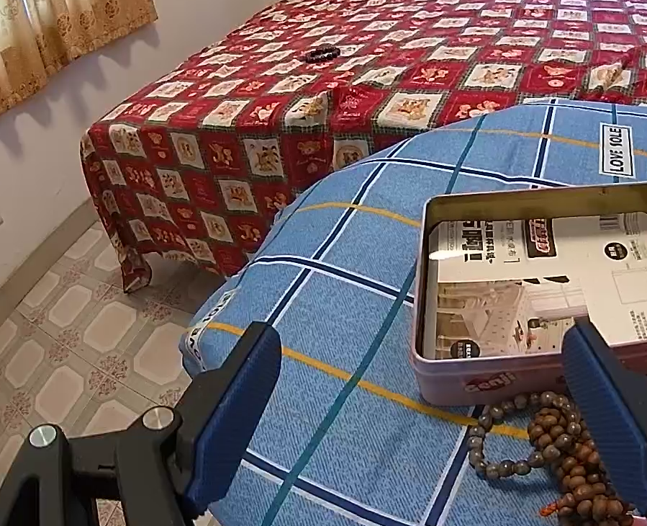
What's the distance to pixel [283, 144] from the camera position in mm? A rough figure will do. ~698 mm.
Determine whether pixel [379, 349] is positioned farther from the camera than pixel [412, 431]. Yes.
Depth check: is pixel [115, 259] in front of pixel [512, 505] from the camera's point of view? No.
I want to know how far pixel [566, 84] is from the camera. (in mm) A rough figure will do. ~504 mm.
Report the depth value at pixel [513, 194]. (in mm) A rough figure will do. ~306 mm.
